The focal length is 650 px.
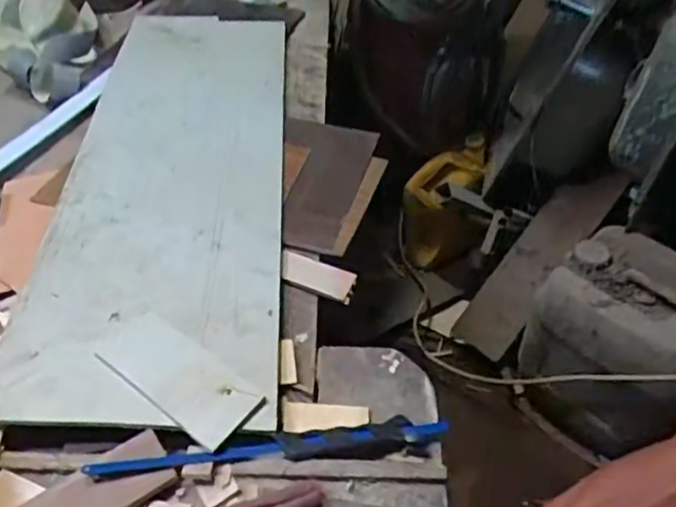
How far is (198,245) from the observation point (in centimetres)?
68.8

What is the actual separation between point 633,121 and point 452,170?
1.389 feet

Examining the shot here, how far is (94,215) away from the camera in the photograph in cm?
71.8

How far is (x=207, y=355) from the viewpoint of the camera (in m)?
0.593

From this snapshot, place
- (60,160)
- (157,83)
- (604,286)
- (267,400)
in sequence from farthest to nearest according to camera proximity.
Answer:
(604,286), (157,83), (60,160), (267,400)

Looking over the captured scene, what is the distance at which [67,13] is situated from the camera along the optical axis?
102.7 cm

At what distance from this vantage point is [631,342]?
1089mm

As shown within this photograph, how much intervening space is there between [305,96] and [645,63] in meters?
0.653

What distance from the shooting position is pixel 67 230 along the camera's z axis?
70.0 centimetres

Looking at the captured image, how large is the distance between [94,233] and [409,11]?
915 mm

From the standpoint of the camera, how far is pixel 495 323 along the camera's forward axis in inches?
58.96

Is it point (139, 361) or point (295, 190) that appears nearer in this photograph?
point (139, 361)

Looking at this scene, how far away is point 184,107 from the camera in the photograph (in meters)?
0.867

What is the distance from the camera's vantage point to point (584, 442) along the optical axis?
1.355 metres

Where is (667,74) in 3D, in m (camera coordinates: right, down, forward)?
(0.569, -0.309, 1.141)

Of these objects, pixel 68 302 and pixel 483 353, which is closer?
pixel 68 302

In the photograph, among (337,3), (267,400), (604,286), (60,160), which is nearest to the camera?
(267,400)

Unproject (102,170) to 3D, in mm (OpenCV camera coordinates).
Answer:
(-284, -100, 772)

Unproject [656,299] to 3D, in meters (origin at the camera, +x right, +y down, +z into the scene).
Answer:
(0.540, 0.077, 1.132)

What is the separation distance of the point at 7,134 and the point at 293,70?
16.30 inches

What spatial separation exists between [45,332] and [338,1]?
0.685 metres

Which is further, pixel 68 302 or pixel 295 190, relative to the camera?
pixel 295 190

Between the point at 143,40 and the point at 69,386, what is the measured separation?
2.066 feet
